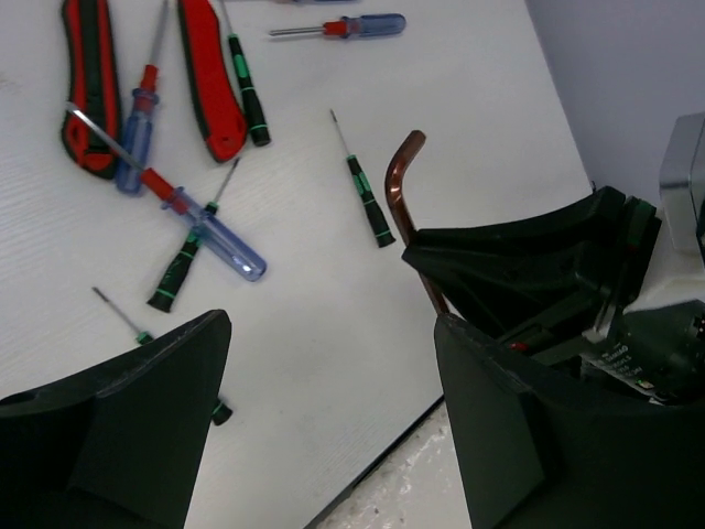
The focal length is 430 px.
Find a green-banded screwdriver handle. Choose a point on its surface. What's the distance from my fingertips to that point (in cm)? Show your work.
Where the fingertips would meet: at (331, 320), depth ≈ 14.9 cm
Green-banded screwdriver handle: at (378, 223), depth ≈ 43.7 cm
Forward = object depth - fingertip depth = 43.7 - 14.9 = 28.8 cm
Right of the fingertips ≈ 3.6 cm
Down from the fingertips ≈ -6.5 cm
Total distance = √(forward² + right² + down²) = √(28.8² + 3.6² + (-6.5)²) = 29.7 cm
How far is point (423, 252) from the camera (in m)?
0.262
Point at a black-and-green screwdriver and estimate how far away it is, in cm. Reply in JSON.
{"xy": [221, 419], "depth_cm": 34.9}
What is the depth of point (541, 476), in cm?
6.9
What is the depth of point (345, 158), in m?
0.433
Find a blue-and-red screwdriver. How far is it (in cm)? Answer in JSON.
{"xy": [138, 131], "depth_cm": 32.4}
